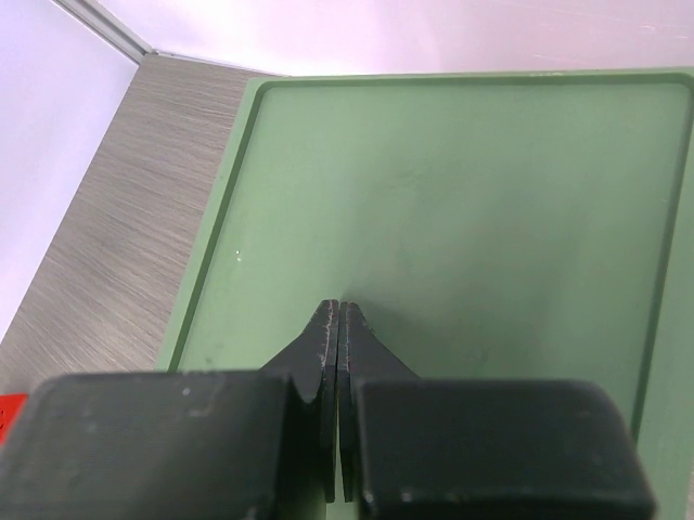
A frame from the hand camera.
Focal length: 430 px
How far is pixel (560,308) from where the picture was taken? I need it in m. Round it. Answer: 0.13
Please estimate how far pixel (133,359) lies from pixel (560,308). I need it in m. Round it. Answer: 0.48
Find the depth of pixel (488,74). I need it in m. Round it. Answer: 0.15
Depth to pixel (133,359), please. I need it in m. Round it. Answer: 0.48
